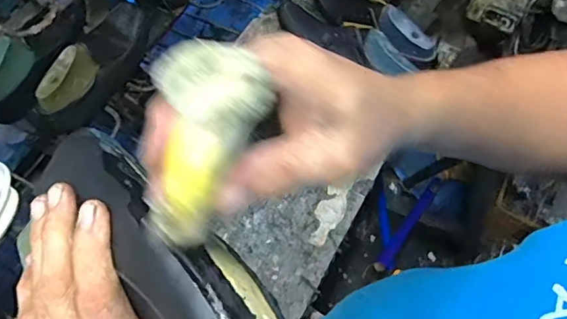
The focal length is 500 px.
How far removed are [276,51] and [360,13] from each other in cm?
62.8

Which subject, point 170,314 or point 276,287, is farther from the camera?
point 276,287

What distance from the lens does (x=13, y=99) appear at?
30.57 inches

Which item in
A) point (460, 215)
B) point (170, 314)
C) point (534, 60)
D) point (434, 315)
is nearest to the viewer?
point (170, 314)

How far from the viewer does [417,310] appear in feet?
1.129

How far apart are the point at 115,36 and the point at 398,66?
1.532 ft

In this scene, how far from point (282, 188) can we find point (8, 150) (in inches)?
60.10

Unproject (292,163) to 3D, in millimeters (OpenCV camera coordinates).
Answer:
(4, 2, 236)

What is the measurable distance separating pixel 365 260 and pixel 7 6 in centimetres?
103.9

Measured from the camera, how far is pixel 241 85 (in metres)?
0.192

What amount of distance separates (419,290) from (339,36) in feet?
1.696

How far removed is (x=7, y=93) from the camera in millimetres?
765

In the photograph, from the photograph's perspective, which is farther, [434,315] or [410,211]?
[410,211]

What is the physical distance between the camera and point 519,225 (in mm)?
1266

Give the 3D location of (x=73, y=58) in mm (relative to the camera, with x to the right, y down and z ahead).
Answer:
(-310, -149, 744)

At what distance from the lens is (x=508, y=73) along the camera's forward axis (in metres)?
0.344

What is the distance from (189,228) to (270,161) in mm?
48

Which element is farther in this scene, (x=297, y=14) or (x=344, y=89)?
(x=297, y=14)

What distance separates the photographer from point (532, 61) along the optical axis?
1.172 feet

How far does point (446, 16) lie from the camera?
3.865ft

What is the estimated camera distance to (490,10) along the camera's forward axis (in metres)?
0.783

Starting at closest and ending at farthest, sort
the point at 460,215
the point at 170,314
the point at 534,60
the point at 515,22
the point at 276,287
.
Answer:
the point at 170,314
the point at 534,60
the point at 276,287
the point at 515,22
the point at 460,215

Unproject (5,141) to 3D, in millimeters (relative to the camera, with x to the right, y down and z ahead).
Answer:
(-835, -55, 1528)
